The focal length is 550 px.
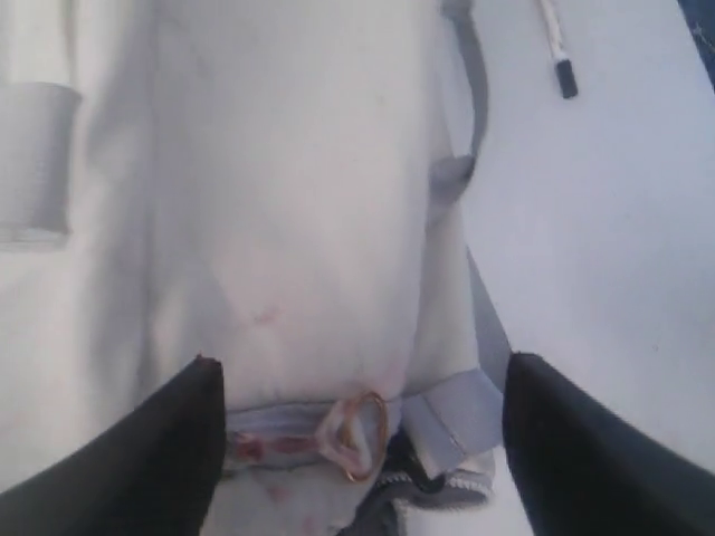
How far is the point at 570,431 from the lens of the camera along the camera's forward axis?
0.316 ft

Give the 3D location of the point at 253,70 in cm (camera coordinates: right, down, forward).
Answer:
(-3.7, -6.2, 20.0)

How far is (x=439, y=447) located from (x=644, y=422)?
254 mm

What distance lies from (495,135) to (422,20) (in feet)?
0.626

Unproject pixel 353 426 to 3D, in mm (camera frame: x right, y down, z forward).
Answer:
(-1, 63, 188)

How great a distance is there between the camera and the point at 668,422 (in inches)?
17.84

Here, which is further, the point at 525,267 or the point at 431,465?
the point at 525,267

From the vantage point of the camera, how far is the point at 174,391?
0.099 metres

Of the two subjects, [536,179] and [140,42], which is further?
[536,179]

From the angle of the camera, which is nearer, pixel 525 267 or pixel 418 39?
pixel 418 39

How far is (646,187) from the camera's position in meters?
0.500

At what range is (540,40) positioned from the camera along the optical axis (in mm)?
470

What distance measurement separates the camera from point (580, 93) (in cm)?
48.3

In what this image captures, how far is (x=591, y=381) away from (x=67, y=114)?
404 millimetres

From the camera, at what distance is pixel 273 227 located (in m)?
0.187

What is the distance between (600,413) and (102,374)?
11.6cm

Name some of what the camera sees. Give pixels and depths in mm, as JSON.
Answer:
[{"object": "white marker", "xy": [555, 45], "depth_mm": 476}]

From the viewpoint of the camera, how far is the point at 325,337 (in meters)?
0.189
